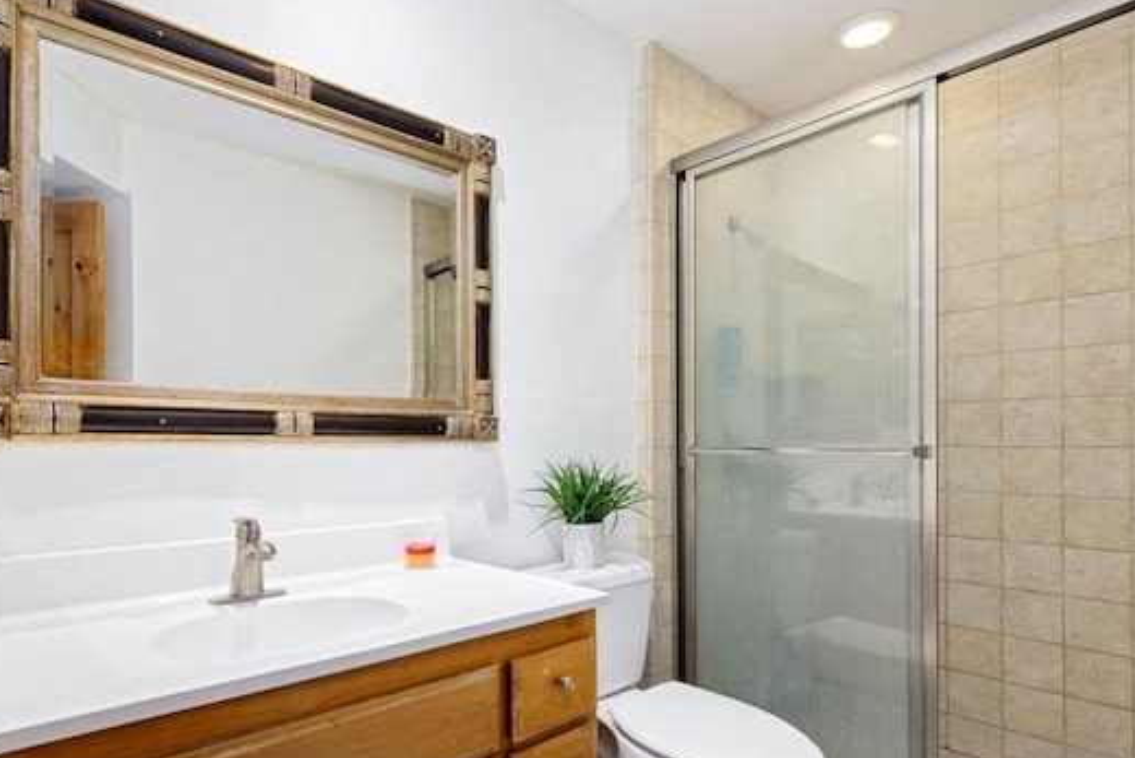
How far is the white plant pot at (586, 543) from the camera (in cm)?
174.2
